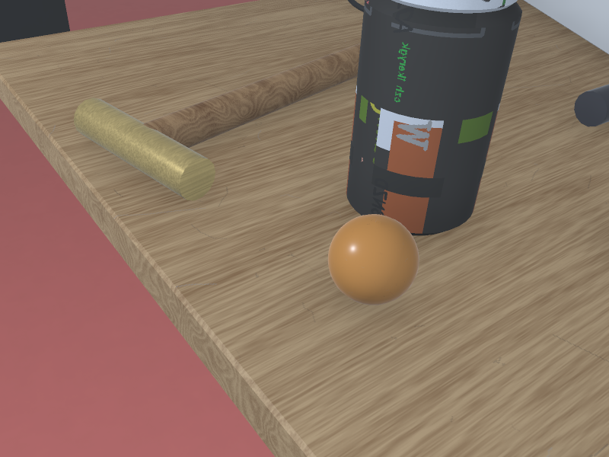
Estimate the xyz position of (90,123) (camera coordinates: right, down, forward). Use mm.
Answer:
(-137, -67, 396)

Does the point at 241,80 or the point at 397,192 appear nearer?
the point at 397,192

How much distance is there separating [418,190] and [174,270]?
5.18 inches

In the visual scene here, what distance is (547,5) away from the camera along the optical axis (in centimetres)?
68.2

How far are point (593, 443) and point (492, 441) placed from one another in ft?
0.129

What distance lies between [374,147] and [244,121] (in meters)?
0.140

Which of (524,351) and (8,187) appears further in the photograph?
(8,187)

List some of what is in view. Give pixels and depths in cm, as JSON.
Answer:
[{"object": "hammer", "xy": [205, 122], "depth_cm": 40.5}]

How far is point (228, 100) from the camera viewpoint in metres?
0.421

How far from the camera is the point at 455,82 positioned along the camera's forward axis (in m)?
0.287

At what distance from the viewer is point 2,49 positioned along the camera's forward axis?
0.542 m

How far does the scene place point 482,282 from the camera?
316 millimetres

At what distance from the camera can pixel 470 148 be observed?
31.2 cm

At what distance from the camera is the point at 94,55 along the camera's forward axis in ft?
1.770

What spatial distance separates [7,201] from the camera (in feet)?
6.337

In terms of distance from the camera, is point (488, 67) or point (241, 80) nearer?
point (488, 67)

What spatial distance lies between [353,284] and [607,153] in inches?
10.19

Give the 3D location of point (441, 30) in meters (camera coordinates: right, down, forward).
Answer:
(0.060, -0.087, 0.273)
